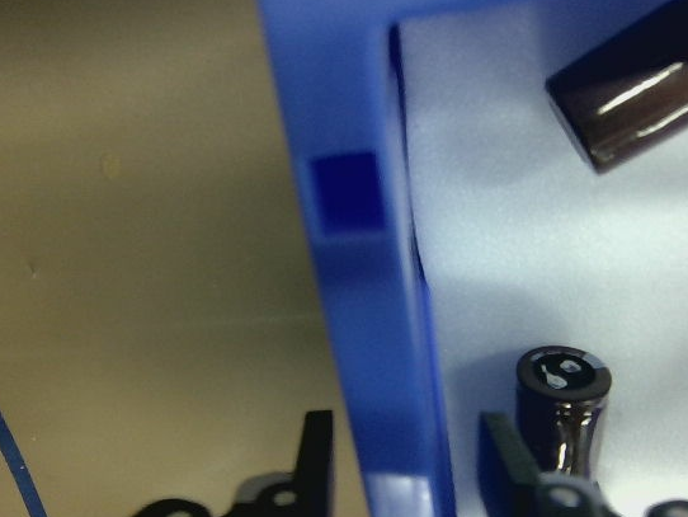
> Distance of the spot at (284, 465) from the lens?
around 27.3 cm
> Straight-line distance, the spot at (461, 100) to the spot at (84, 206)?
around 14.2 cm
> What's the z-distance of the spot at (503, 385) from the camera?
around 22.0 cm
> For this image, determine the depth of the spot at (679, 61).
around 13.8 cm
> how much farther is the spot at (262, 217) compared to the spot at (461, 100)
around 4.3 cm
